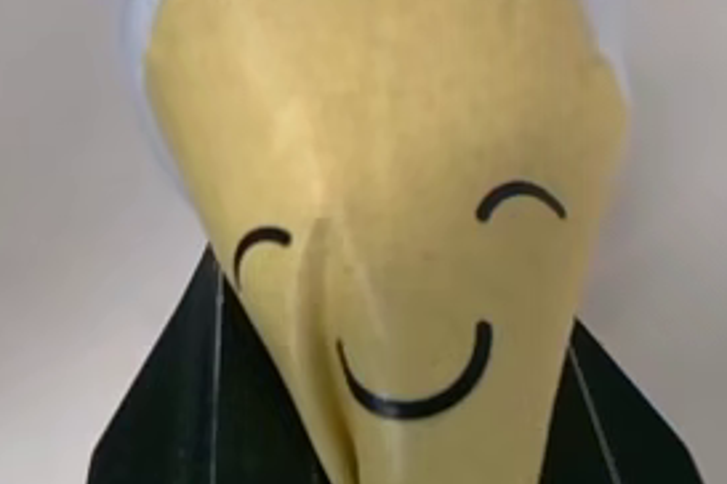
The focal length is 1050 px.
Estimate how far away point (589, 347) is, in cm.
7.1
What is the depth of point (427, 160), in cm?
6.2
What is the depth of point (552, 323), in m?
0.063
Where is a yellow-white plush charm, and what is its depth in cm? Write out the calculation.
Position in the image: (374, 51)
Endpoints: (225, 266), (623, 108)
Span in pixels = √((623 − 225)² + (266 − 108)²) = 428 px
Actual span ≈ 2.8 cm
Distance = focal length × actual span / span in pixels = 1050 × 2.8 / 428 = 6.9 cm
